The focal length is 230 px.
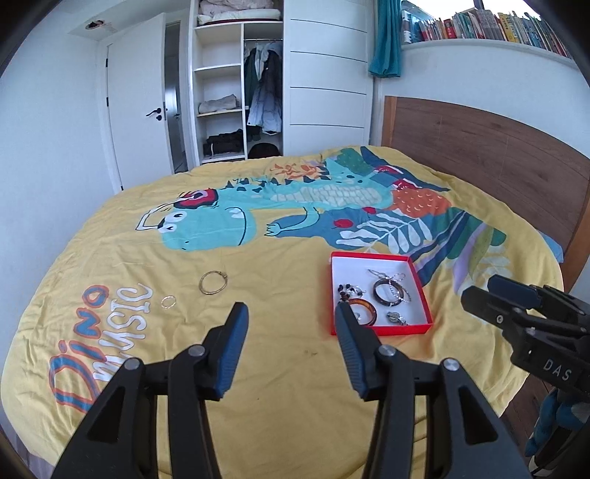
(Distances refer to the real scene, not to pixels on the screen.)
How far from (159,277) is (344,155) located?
111.3cm

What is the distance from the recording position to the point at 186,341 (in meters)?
0.369

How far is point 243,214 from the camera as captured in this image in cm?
75.9

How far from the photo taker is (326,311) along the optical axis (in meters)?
0.438

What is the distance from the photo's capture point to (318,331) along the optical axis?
0.402m

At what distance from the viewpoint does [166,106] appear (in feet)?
4.537

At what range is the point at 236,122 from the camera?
168.7 cm

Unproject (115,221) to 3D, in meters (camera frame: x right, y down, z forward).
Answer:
(-0.760, -0.116, 0.753)

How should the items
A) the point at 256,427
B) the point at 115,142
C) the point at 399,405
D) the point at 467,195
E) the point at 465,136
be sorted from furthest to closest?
the point at 115,142 > the point at 465,136 > the point at 467,195 > the point at 256,427 > the point at 399,405

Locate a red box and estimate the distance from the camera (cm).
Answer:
(353, 270), 53.2 cm

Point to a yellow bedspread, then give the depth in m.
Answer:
(111, 236), 0.652 m

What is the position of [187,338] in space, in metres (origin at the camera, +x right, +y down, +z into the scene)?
(-0.199, 0.171, 0.377)

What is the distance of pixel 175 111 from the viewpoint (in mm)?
1550

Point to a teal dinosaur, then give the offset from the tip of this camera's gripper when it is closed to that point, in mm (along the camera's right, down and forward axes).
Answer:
(207,225), offset (-279, -111, 573)

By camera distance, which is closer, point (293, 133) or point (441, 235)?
point (441, 235)

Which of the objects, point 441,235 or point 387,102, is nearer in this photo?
point 441,235

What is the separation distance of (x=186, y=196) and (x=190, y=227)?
0.925 ft

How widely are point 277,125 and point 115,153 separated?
1722 mm

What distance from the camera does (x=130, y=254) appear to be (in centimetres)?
56.4

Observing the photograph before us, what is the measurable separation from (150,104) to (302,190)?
1622mm

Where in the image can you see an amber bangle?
(366, 306)
